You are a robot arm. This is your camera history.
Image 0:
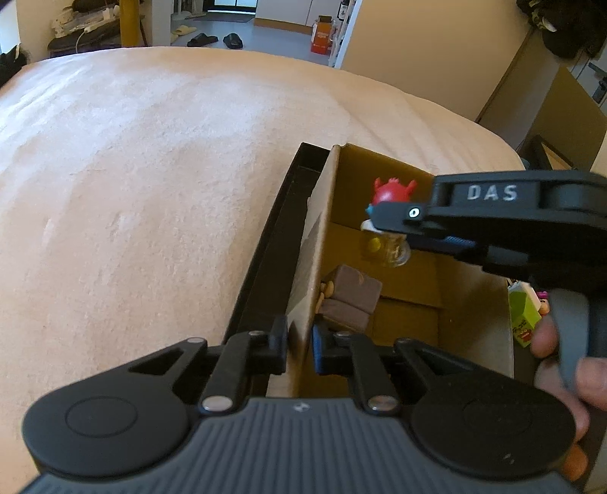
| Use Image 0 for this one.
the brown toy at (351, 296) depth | 19 cm |
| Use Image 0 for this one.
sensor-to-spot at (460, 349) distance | 19 cm |
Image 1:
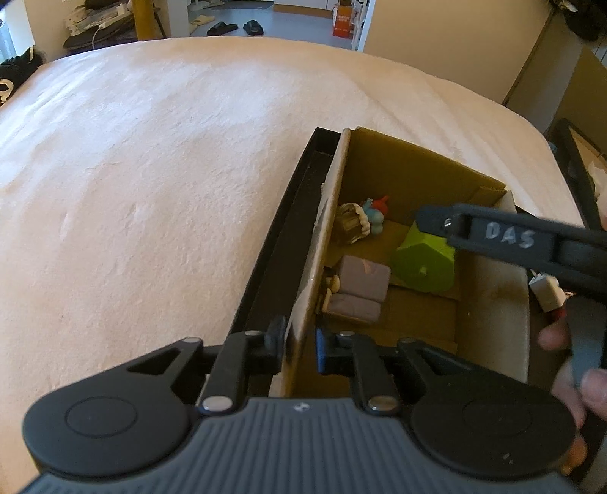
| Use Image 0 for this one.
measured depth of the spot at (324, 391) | 18 cm |
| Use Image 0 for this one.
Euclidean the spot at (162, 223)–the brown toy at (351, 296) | 18 cm |
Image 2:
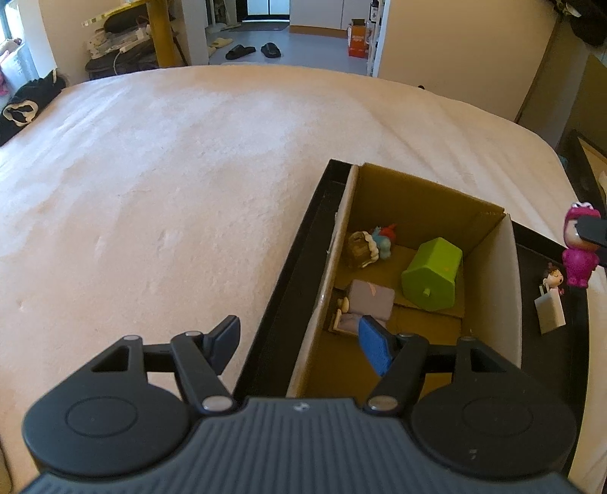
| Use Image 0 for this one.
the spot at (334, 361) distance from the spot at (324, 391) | 10 cm |
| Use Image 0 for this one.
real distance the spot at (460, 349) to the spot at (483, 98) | 163 cm |
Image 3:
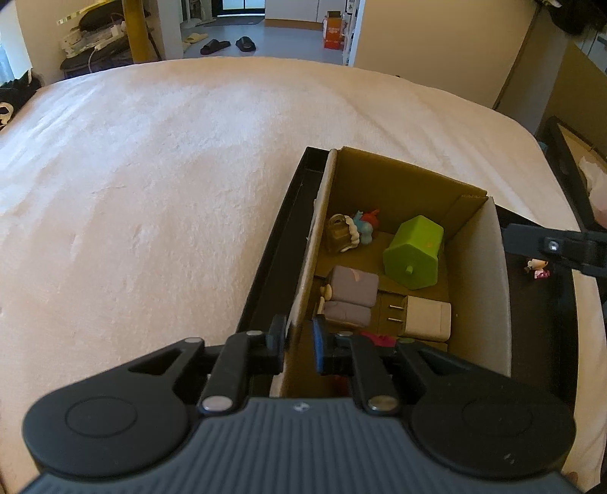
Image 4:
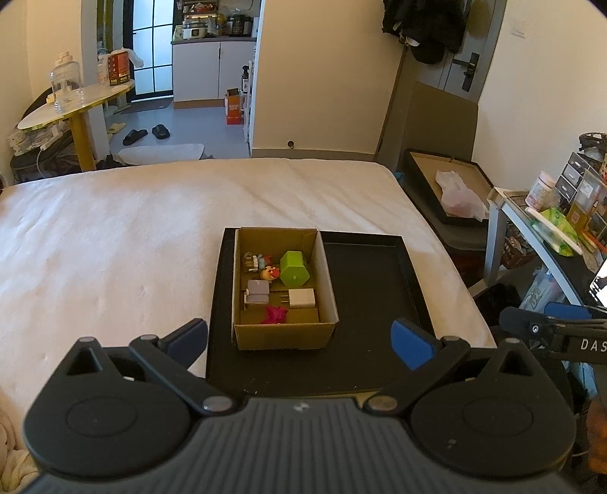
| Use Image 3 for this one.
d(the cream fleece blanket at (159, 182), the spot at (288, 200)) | 16 cm |
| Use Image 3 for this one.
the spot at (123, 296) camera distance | 22 cm |
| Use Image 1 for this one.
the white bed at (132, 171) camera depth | 26 cm |
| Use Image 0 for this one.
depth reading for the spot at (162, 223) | 24 cm |
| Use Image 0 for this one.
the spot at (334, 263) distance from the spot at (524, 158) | 70 cm |
